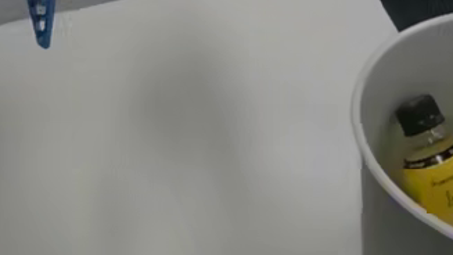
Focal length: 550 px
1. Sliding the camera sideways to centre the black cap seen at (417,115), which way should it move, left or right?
Right
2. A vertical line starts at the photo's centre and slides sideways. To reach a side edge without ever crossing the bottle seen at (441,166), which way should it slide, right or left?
Left
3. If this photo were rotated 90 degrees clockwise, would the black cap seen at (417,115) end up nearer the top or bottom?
Bottom
